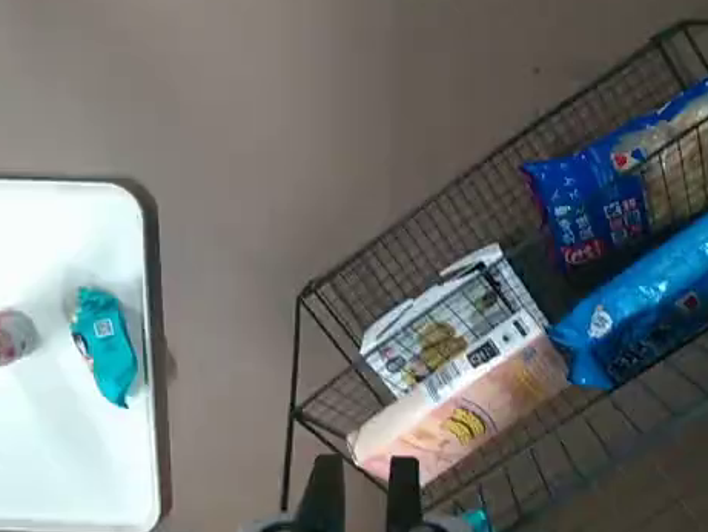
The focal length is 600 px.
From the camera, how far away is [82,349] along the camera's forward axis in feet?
1.91

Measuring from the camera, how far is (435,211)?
570 millimetres

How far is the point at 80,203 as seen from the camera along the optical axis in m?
0.61

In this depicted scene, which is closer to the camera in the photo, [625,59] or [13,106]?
[625,59]

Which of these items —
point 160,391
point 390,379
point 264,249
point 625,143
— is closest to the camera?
point 625,143

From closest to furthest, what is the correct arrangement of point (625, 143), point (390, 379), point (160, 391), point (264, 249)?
point (625, 143)
point (390, 379)
point (264, 249)
point (160, 391)

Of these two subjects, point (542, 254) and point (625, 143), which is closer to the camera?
point (625, 143)

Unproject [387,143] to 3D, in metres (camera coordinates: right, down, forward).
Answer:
(0.033, -0.115, 0.564)

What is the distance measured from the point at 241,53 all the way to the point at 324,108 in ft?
0.30

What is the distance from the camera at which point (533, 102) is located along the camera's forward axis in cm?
54.2

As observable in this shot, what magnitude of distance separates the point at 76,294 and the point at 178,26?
0.935 feet

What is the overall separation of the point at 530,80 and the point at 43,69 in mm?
459

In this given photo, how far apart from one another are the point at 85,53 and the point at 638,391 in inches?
24.73

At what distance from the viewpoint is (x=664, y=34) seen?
51.6 cm

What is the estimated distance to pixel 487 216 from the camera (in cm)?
56.5

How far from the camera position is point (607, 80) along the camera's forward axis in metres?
0.53

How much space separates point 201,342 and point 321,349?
124mm

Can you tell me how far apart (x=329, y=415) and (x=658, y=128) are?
1.372 ft

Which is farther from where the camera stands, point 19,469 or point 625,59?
point 19,469

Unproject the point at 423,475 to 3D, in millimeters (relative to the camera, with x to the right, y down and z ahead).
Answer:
(51, 155, 434)

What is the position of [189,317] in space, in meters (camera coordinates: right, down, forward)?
(-0.166, 0.053, 0.619)

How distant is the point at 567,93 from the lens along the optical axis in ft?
1.76

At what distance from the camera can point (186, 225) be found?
0.60 meters
